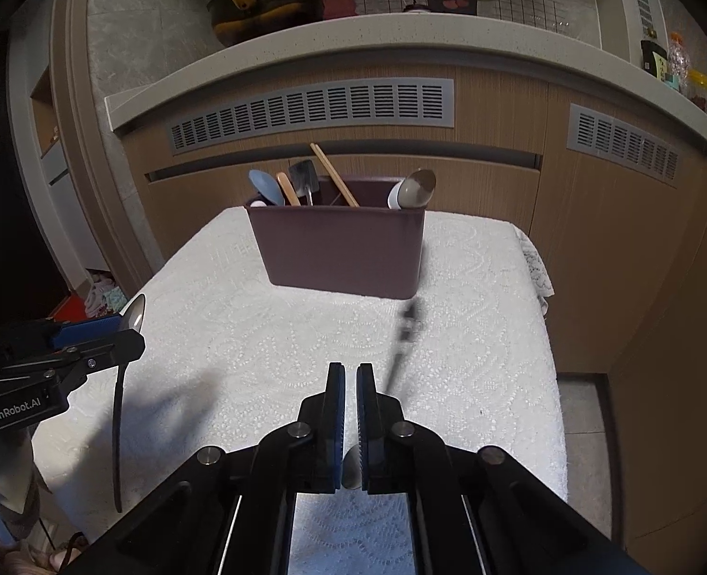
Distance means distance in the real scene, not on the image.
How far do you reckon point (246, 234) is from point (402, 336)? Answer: Approximately 32.5 cm
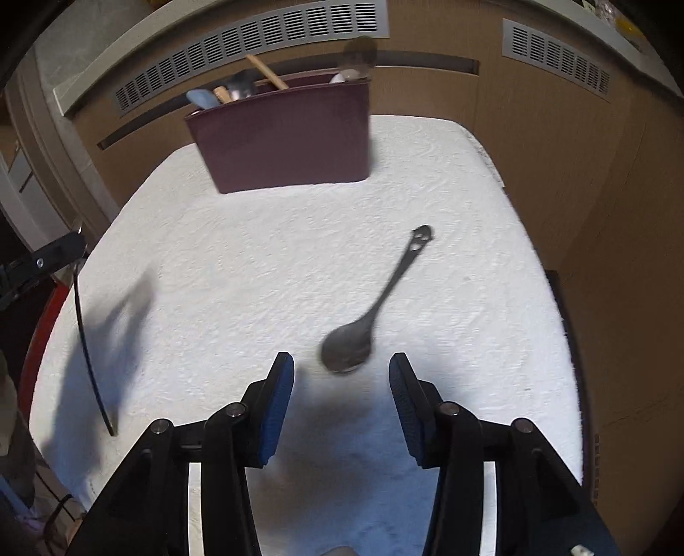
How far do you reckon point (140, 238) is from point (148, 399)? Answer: Approximately 20.9 cm
